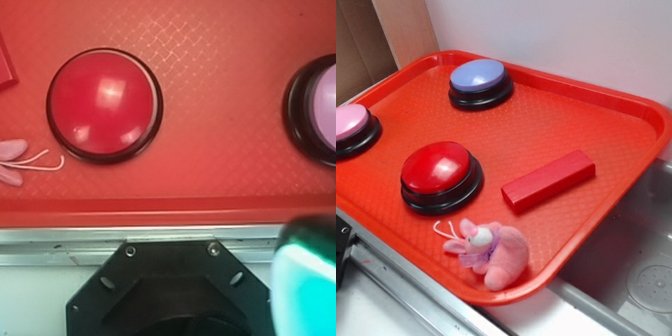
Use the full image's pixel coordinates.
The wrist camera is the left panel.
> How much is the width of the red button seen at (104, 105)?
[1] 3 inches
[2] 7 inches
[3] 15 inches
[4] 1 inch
[1]
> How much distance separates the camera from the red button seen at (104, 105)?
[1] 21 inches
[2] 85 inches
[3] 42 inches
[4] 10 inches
[4]
